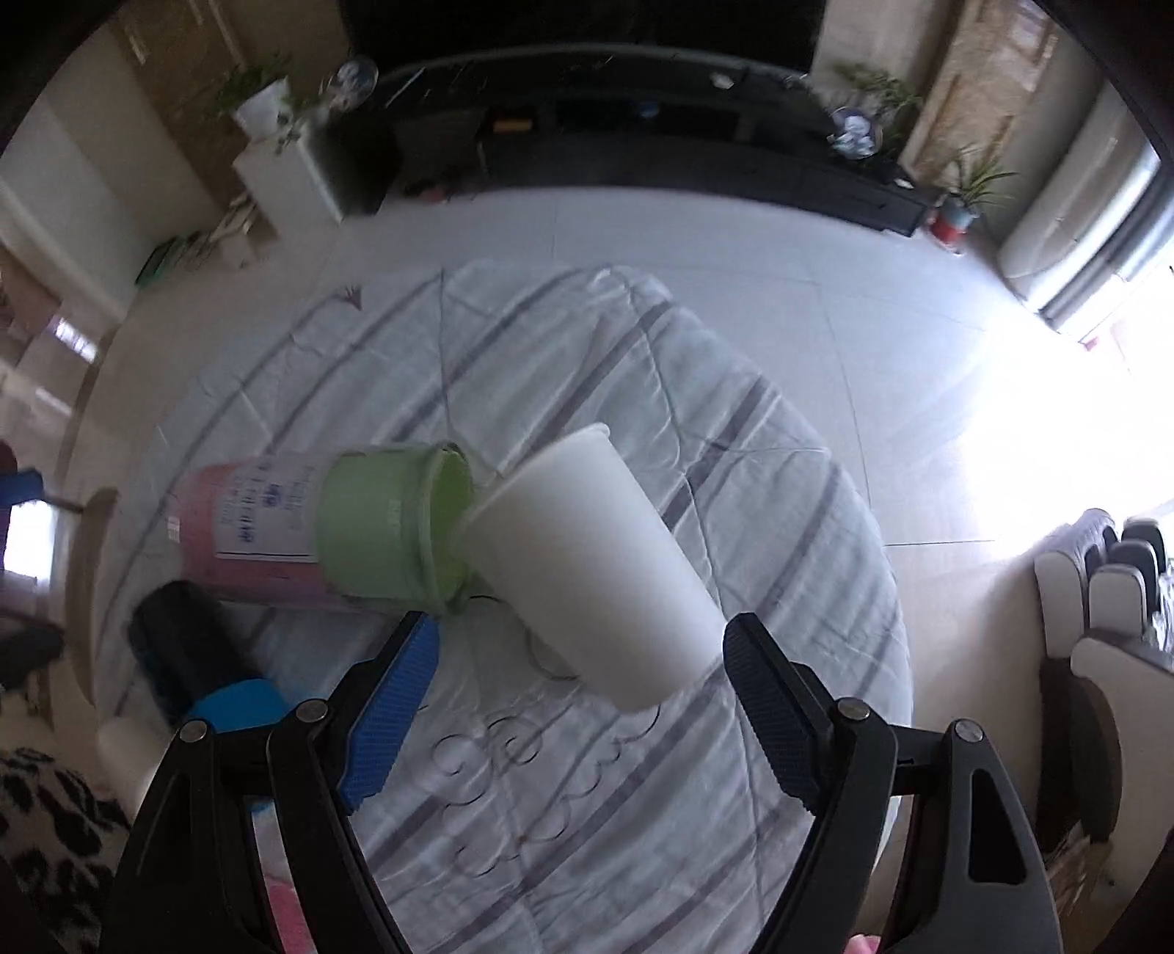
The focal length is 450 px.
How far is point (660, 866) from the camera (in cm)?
15.5
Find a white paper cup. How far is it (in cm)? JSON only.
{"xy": [569, 538], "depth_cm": 13.7}
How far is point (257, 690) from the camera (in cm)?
15.3
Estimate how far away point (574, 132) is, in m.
0.999
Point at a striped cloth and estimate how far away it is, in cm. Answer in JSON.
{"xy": [536, 816], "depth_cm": 16.6}
